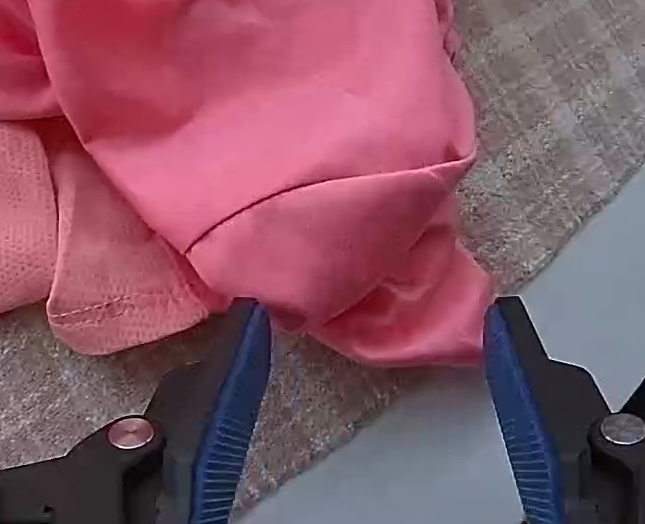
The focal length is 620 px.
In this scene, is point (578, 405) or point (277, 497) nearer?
point (578, 405)

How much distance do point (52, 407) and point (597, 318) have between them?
0.662 feet

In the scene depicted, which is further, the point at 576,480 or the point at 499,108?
the point at 499,108

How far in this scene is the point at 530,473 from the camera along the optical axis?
0.084 metres

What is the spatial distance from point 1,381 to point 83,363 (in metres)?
0.029

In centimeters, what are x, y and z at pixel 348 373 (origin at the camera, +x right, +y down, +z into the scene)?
(0.8, 3.8, 20.4)

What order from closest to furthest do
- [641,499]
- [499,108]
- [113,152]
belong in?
[641,499]
[113,152]
[499,108]

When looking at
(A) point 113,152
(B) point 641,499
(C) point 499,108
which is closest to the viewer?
(B) point 641,499

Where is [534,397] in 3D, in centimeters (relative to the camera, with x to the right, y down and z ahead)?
(3.2, 2.2, 9.0)

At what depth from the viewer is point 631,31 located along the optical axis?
0.878 ft

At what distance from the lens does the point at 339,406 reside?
20.0 cm

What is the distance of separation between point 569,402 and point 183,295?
4.76 inches

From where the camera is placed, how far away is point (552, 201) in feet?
0.765

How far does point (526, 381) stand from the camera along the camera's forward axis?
0.310 ft

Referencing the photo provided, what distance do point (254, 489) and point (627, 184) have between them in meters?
0.197

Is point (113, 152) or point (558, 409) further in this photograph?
point (113, 152)

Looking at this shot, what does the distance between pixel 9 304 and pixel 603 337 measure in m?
0.216

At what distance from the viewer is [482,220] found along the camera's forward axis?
22.4 cm

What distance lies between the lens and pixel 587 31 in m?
0.259

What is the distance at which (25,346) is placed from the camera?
18.2 cm

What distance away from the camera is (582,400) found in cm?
8.9

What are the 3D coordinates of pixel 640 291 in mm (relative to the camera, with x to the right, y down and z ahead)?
(133, 17, 237)

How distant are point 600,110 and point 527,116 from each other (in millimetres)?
43
